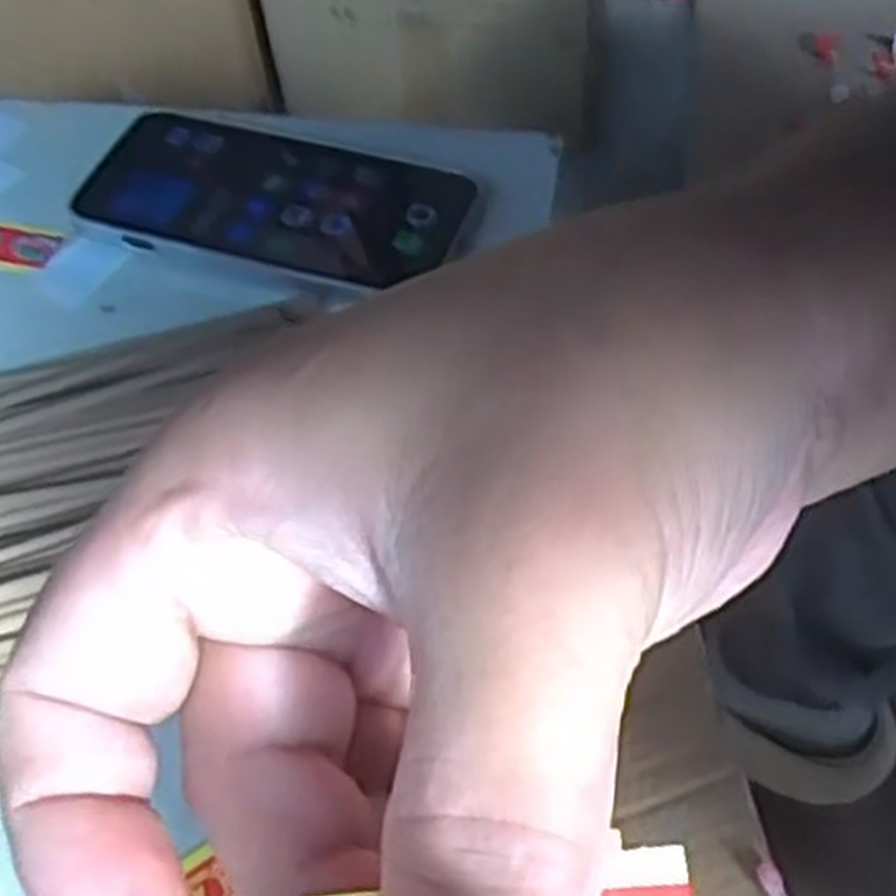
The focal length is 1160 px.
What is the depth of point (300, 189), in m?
0.476
